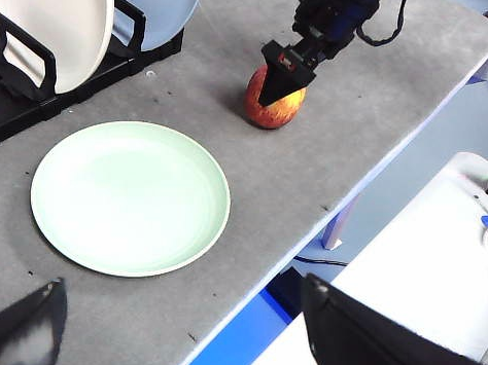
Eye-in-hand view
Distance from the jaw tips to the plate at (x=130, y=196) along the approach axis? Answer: 35.0 centimeters.
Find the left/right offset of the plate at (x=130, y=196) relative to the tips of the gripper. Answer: 5.8 centimeters left.
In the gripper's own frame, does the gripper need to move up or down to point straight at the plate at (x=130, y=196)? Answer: Down.
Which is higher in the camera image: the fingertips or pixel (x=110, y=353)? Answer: The fingertips.
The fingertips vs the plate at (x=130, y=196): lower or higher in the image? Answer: Lower.
